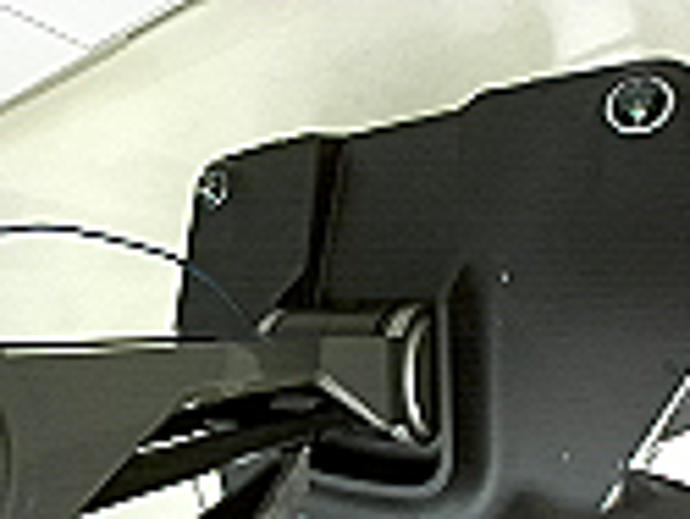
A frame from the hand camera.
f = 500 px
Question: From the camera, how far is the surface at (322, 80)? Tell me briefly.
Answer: Somewhere near 98.6 cm.

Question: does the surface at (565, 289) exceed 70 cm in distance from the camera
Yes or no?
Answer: no

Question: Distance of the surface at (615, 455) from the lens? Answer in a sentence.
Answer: The surface at (615, 455) sits about 38.1 cm away.

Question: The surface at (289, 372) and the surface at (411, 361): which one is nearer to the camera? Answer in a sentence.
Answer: The surface at (289, 372) is closer.

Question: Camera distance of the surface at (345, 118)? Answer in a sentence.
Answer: It's roughly 94.8 cm from the lens.

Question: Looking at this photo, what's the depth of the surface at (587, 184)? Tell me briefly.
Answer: 43.7 cm, roughly.

